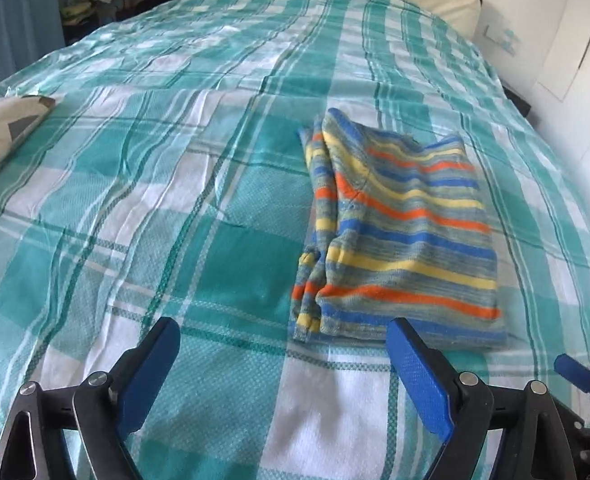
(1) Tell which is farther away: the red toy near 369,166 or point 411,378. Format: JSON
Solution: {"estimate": null}
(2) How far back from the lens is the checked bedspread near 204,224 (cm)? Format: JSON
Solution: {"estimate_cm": 21.2}
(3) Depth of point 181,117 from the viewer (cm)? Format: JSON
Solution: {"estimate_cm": 28.5}
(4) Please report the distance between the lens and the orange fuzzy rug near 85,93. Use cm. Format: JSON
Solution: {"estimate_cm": null}
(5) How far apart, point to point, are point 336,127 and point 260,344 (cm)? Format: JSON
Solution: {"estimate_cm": 21.6}
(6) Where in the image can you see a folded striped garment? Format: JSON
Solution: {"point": [402, 233]}
